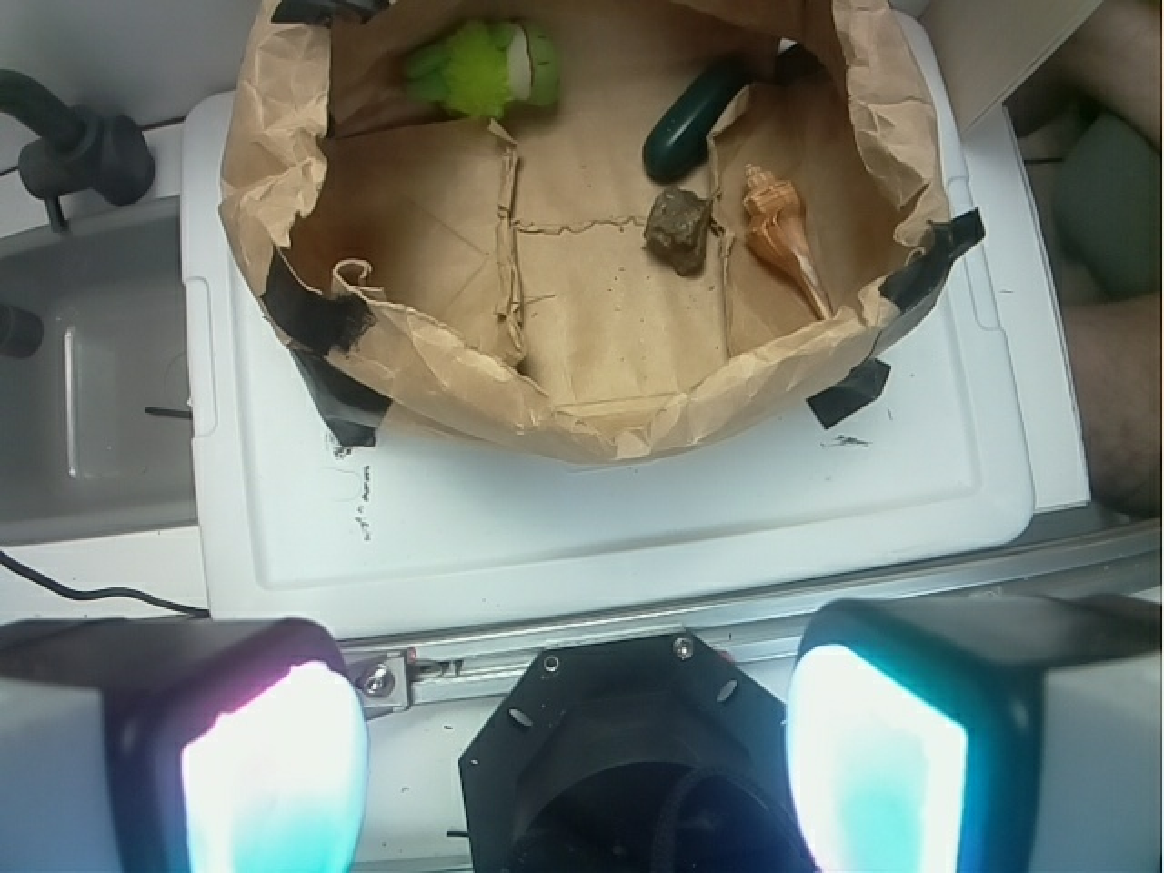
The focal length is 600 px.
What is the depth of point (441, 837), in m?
0.287
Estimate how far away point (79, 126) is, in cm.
28.2
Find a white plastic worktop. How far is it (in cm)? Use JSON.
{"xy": [601, 501], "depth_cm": 29.0}
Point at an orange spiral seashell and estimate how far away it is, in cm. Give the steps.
Pixel: (782, 235)
Edge pixels: (752, 252), (806, 237)
Size in pixels = sqrt((806 - 752)^2 + (252 - 237)^2) = 56 px
True size ≈ 2.6 cm
Distance from the camera = focal length * true size / size in pixels = 600 * 2.6 / 56 = 27.9 cm
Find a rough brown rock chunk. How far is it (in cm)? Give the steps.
Pixel: (679, 228)
Edge pixels: (670, 266), (684, 189)
Size in pixels = sqrt((684 - 670)^2 + (266 - 189)^2) = 78 px
True size ≈ 3.6 cm
Distance from the camera = focal length * true size / size in pixels = 600 * 3.6 / 78 = 27.7 cm
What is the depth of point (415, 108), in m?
0.289
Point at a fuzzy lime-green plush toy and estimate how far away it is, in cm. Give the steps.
Pixel: (482, 66)
Edge pixels: (404, 70), (559, 70)
Size in pixels = 559 - 404 = 155 px
True size ≈ 7.2 cm
Distance from the camera = focal length * true size / size in pixels = 600 * 7.2 / 155 = 27.9 cm
